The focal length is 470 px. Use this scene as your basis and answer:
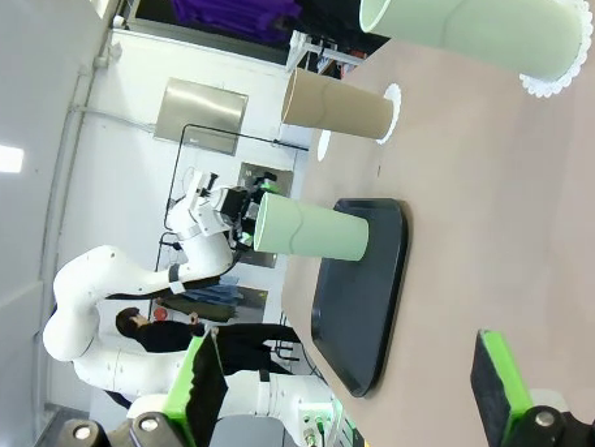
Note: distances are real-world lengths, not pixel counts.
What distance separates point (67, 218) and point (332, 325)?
427.4 centimetres

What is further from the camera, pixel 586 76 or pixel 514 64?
pixel 514 64

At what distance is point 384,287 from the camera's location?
0.585 metres

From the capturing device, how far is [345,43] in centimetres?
254.1

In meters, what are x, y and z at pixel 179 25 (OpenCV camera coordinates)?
(-1.271, -2.053, 4.549)

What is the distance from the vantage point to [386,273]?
0.593 metres

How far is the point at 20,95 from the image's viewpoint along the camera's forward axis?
2.995 m

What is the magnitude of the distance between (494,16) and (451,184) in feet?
0.722

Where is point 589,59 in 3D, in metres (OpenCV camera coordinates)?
(0.212, -0.121, 0.285)

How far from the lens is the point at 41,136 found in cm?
355.8

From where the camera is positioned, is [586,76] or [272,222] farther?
[272,222]

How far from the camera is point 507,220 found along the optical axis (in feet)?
1.205

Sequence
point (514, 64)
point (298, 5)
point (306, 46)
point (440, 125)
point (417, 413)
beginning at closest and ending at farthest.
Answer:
1. point (514, 64)
2. point (417, 413)
3. point (440, 125)
4. point (298, 5)
5. point (306, 46)

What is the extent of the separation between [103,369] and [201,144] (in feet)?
11.645

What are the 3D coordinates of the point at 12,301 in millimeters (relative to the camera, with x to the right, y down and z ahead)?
(-2399, 655, 3424)

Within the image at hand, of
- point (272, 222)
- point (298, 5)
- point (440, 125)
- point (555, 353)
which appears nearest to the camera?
point (555, 353)

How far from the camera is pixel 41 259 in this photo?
13.166ft

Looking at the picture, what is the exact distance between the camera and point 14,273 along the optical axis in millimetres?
3470

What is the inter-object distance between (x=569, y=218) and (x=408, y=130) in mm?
346

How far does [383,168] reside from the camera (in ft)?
2.235

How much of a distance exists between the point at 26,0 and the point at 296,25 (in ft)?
6.360

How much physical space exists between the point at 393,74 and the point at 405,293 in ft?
1.186

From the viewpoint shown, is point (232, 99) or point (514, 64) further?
point (232, 99)
